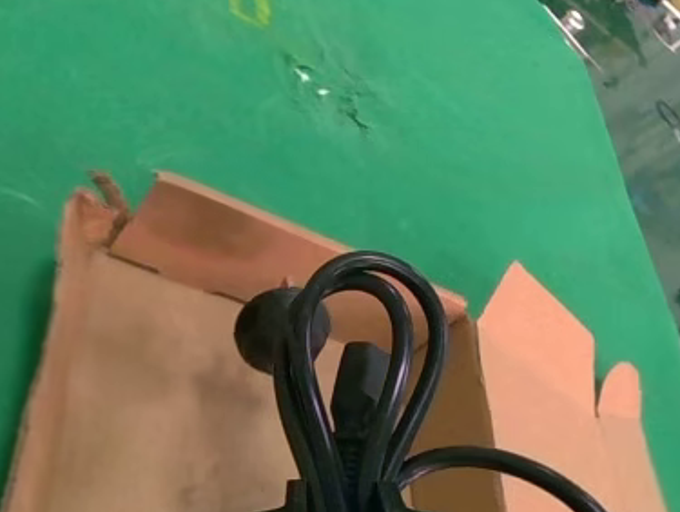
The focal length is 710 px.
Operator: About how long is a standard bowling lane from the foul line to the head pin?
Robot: It is about 18.3 metres, or 60 feet, long.
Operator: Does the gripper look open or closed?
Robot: closed, or nearly so
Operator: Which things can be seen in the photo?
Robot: a bundled black power cord, an open cardboard box, a green surface
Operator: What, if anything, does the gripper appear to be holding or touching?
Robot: a black cable
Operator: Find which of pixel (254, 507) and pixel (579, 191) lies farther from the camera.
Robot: Pixel (579, 191)
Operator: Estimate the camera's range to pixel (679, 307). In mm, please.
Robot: 2624 mm
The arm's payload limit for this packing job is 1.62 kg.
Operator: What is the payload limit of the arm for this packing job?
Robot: The payload limit is 1.62 kg.
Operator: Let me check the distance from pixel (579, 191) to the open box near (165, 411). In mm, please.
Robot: 467 mm
